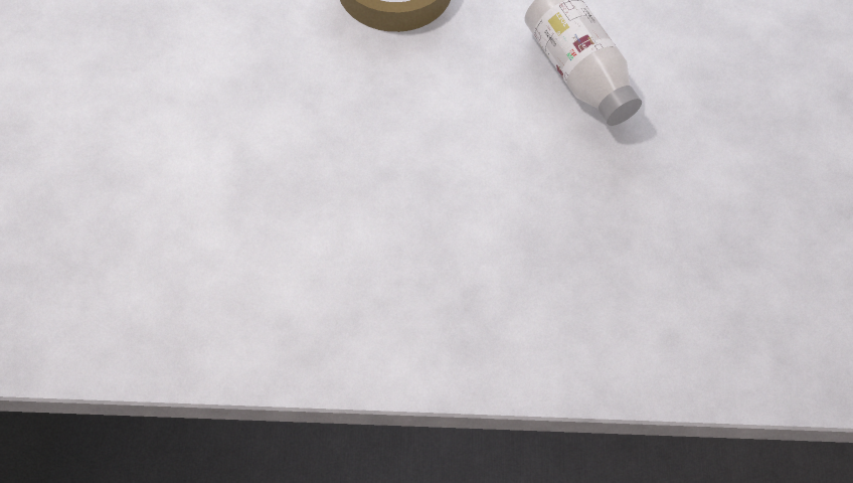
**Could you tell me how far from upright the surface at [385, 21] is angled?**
0°

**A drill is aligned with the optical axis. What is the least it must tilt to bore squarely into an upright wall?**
64°

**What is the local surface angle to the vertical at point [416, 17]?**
0°

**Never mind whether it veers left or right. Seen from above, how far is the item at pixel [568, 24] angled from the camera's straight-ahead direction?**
31°

